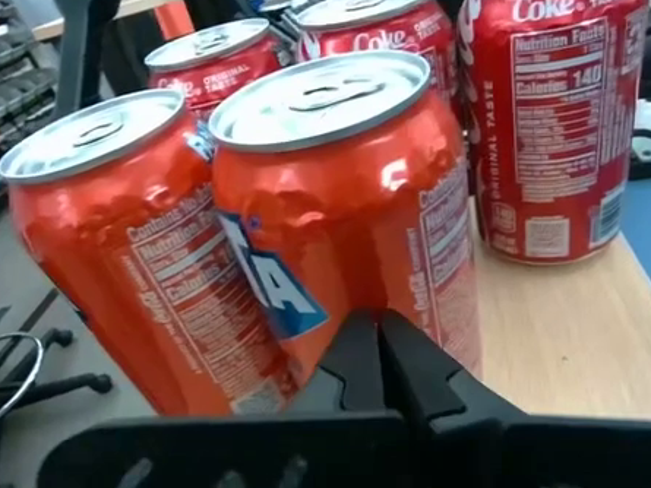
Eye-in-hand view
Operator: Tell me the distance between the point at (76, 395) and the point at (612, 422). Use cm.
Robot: In the real scene, the point at (76, 395) and the point at (612, 422) are separated by 190.8 centimeters, point to point.
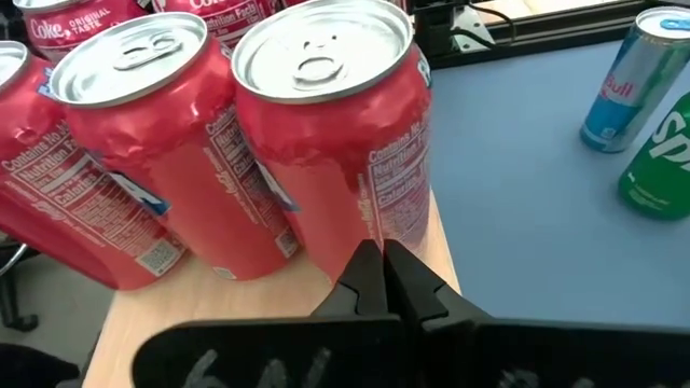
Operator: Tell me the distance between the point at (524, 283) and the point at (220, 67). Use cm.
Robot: In the real scene, the point at (524, 283) and the point at (220, 67) are separated by 30.7 centimeters, point to point.
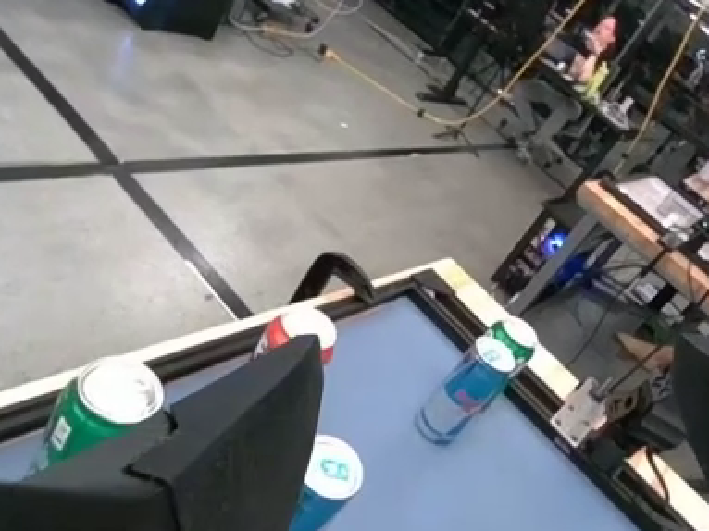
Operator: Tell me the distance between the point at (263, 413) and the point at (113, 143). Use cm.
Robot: In the real scene, the point at (263, 413) and the point at (113, 143) are separated by 231.9 centimeters, point to point.
